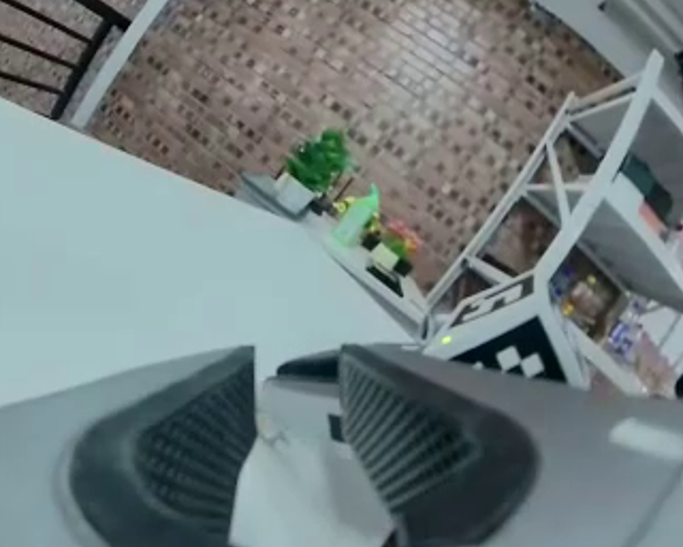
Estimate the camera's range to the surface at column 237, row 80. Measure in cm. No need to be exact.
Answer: 133 cm
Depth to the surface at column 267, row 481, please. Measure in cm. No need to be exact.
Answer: 22 cm
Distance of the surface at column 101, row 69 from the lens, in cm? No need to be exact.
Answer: 129 cm
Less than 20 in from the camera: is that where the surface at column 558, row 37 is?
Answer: no
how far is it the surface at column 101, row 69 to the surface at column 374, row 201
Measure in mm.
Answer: 1779 mm
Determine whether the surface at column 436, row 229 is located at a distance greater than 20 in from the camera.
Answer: yes
